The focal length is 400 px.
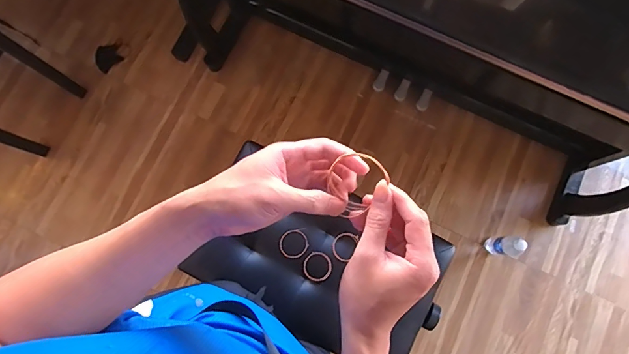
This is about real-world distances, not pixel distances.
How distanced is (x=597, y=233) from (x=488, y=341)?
21.74 inches

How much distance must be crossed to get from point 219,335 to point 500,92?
51.17 inches

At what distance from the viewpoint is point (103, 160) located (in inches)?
61.83

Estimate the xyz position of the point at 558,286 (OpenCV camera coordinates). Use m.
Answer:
(0.849, 0.381, 1.348)

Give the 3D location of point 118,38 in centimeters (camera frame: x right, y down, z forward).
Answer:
(-77.1, -54.7, 161.6)

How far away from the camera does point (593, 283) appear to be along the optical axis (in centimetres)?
135.5

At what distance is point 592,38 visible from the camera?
4.547 ft

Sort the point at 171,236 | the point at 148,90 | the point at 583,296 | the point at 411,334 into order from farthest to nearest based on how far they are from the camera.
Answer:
the point at 148,90, the point at 583,296, the point at 411,334, the point at 171,236

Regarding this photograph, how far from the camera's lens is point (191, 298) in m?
0.54

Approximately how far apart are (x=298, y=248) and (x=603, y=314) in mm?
1162

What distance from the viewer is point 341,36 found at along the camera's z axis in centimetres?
150.7

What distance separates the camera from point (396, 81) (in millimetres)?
1460

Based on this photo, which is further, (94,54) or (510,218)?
(94,54)

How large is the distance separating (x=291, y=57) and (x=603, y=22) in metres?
1.12

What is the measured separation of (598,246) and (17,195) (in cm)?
215.6

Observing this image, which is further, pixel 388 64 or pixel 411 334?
pixel 388 64

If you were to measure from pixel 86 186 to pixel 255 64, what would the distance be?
80.5 centimetres

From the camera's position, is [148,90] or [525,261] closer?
[525,261]

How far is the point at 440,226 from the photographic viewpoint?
1400mm

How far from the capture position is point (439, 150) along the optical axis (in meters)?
1.46

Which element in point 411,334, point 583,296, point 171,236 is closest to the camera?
point 171,236

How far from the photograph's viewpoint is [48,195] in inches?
61.91

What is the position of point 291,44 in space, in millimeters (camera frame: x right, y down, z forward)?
(-90, -518, 1568)
